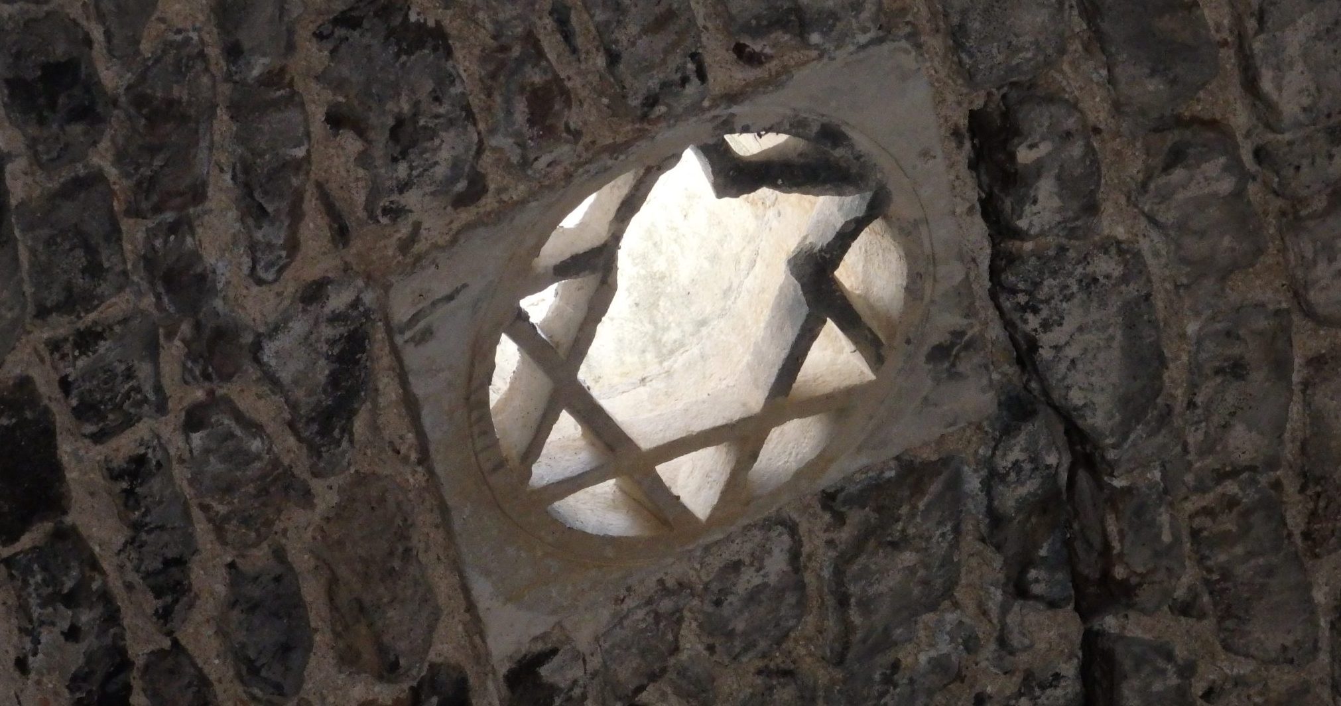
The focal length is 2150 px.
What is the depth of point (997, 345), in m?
2.530
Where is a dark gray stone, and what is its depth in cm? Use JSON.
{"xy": [1028, 501], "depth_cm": 260.0}
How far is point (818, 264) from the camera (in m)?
2.405
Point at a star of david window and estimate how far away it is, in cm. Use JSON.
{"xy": [695, 342], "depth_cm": 266.6}
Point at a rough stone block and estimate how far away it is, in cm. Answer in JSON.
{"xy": [1086, 330], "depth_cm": 248.7}
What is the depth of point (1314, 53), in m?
2.458
